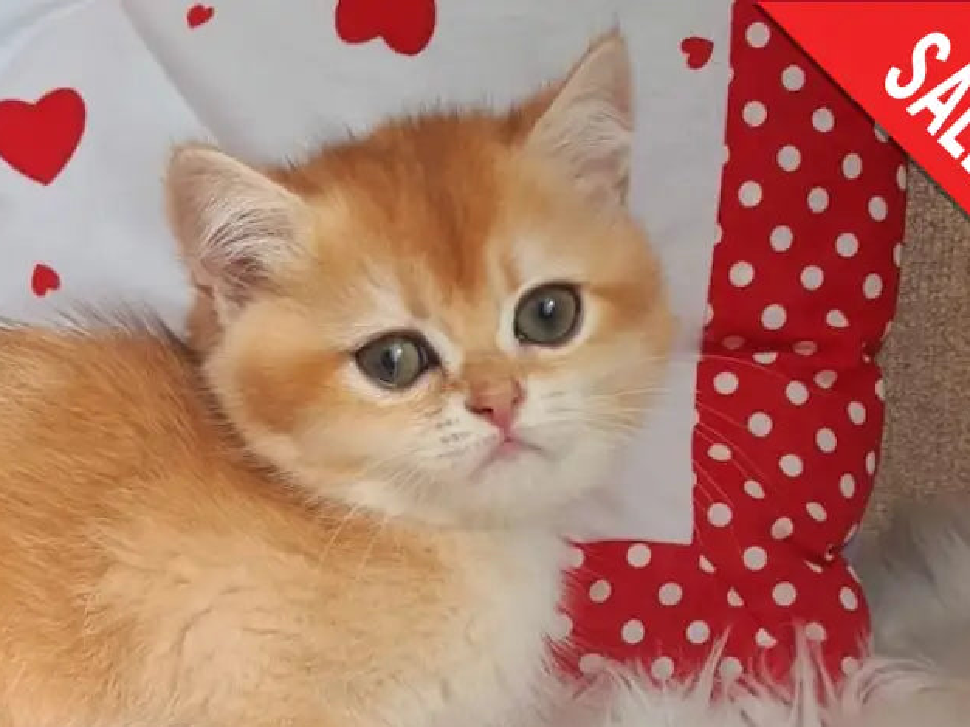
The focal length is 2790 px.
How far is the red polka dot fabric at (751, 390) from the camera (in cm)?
61.8
